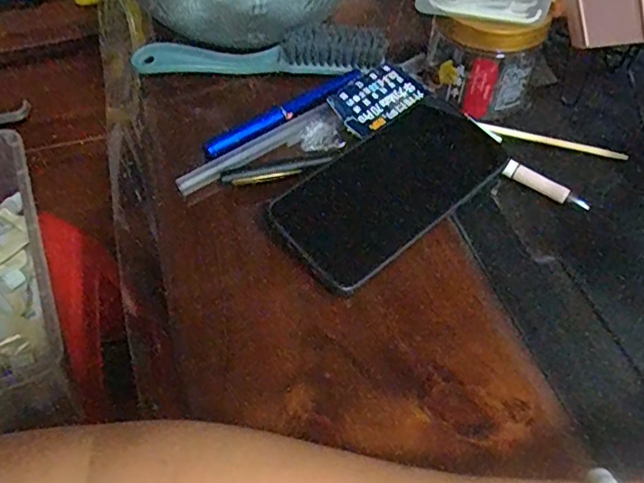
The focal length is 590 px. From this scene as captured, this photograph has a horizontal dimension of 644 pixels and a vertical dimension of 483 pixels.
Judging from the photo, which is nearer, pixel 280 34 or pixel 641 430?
pixel 641 430

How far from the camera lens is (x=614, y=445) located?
28.6cm

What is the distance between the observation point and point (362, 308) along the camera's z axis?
33.7 centimetres

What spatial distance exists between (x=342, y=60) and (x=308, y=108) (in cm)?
5.8

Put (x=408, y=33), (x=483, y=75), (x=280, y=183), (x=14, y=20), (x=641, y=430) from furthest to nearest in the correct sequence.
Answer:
(x=14, y=20) → (x=408, y=33) → (x=483, y=75) → (x=280, y=183) → (x=641, y=430)

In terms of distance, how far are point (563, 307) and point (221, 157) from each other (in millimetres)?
242

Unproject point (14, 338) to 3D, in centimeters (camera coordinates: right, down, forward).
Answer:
(-25.3, 8.0, 48.4)

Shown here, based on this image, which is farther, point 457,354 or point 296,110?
point 296,110

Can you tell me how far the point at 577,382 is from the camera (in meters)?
0.313

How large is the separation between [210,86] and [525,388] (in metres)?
0.348

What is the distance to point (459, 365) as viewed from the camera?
316mm

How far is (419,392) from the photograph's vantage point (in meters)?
0.306

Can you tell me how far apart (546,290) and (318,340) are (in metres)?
0.145

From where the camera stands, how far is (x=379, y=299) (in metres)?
0.339

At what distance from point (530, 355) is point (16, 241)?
18.50 inches

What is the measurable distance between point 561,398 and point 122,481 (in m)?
0.216

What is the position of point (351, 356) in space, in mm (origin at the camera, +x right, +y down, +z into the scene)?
(16, 63, 319)

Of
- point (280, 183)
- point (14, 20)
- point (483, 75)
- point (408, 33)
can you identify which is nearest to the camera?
point (280, 183)

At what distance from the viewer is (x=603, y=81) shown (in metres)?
0.454

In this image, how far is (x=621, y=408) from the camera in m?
0.304

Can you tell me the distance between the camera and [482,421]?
0.966ft

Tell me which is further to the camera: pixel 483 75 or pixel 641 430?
pixel 483 75

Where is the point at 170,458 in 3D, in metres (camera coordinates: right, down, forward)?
(-0.056, 0.081, 0.219)
